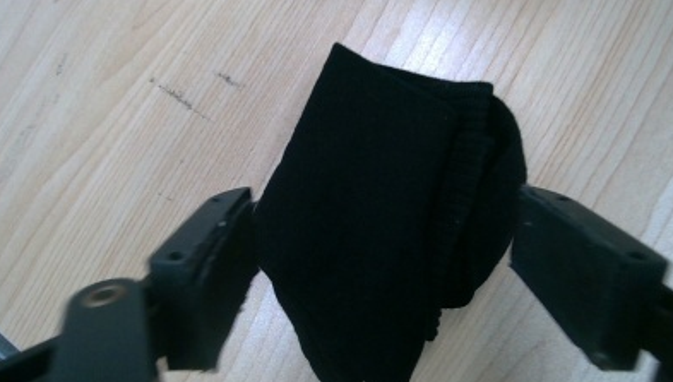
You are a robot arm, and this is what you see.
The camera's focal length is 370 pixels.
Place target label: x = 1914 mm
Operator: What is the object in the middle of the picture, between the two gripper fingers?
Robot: A folded black fabric item
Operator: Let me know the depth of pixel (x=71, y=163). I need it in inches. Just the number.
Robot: 7.7
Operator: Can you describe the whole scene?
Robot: A folded black fabric item, possibly a sock, lies on a light wood-grain surface. Two dark gripper fingers reach in from the lower left and the right, on either side of it. The surface has a few small dark marks at the upper left.
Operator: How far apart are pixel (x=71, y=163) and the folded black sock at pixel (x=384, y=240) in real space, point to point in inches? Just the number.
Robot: 6.7
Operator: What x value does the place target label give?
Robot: The place target label gives an x value of 1914 mm.
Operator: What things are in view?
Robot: Folded black fabric item, gripper fingers, wooden surface
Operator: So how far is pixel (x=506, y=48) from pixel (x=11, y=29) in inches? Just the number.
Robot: 10.5
